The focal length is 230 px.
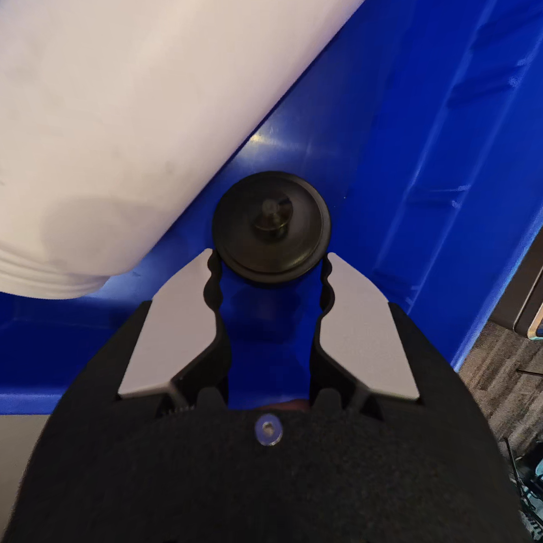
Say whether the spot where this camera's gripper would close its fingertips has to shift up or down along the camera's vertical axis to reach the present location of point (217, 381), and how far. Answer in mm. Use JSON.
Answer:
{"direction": "down", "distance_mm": 47}

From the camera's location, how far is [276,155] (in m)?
0.143

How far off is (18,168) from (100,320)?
0.371 feet

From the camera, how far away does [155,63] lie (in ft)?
0.206

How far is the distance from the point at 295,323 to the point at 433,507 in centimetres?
14.8

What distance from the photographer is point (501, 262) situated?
0.083 m

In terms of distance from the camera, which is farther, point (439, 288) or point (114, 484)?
point (439, 288)

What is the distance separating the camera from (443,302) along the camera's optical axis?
0.098m

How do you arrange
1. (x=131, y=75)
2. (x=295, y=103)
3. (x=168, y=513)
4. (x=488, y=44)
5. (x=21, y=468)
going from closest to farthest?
1. (x=168, y=513)
2. (x=131, y=75)
3. (x=488, y=44)
4. (x=295, y=103)
5. (x=21, y=468)

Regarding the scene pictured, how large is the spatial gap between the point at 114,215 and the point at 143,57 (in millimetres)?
46

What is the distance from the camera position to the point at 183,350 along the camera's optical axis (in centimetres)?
7.0

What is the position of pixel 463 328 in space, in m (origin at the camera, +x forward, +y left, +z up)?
(0.090, -0.076, -0.023)

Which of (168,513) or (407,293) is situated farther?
(407,293)

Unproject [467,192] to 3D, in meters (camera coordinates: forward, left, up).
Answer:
(0.097, -0.083, 0.033)

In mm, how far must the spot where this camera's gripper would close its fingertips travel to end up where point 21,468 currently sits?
240

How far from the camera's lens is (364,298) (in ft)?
0.301

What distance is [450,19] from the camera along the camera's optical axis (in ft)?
0.379

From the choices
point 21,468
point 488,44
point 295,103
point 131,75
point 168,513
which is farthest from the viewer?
point 21,468

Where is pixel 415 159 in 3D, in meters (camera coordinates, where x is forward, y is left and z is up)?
(0.120, -0.076, 0.059)

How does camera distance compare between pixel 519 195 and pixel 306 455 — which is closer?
pixel 306 455

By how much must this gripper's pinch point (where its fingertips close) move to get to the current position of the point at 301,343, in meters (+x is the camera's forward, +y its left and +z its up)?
(0.042, -0.025, -0.069)

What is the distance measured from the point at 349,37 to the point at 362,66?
0.016 m

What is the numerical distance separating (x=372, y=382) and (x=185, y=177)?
9.1 centimetres

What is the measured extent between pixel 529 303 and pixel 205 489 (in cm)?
121.6

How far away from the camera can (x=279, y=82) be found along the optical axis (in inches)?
3.46

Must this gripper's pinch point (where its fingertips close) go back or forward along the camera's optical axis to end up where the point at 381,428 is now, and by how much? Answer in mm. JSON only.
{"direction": "back", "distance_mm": 93}

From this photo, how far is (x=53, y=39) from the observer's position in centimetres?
5.6
